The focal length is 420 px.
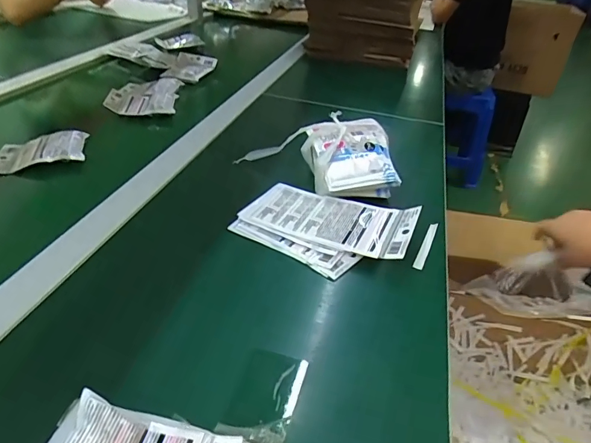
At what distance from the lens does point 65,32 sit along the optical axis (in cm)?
133.9

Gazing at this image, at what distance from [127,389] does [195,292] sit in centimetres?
17.3

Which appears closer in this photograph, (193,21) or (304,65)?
(304,65)

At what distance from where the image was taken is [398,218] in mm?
539

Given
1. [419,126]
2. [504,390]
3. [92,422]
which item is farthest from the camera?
[504,390]

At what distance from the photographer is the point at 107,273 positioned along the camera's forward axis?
0.618 meters

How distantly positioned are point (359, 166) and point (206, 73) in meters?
0.585

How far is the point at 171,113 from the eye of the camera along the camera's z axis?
2.687ft

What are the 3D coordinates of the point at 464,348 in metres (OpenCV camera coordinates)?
(0.407, 0.306, 1.003)

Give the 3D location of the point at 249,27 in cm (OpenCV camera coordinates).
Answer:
(-17.4, -73.2, 160.2)

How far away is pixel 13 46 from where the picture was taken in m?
1.304

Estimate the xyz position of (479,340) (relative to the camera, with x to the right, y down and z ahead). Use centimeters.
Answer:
(43.0, 28.0, 97.5)

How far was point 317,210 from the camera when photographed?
22.28 inches

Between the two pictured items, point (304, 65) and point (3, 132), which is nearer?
point (304, 65)

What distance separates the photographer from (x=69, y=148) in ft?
2.142

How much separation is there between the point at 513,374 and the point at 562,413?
0.154 m

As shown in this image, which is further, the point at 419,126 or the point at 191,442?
the point at 419,126

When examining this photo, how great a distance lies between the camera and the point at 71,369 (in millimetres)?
618

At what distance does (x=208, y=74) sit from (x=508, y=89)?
70.58 inches

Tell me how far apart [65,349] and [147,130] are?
0.423 metres

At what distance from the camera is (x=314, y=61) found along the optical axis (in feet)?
3.844

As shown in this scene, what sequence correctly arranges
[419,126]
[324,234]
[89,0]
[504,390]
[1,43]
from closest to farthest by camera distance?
[324,234] → [419,126] → [504,390] → [1,43] → [89,0]

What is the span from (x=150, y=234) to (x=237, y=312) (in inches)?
6.63
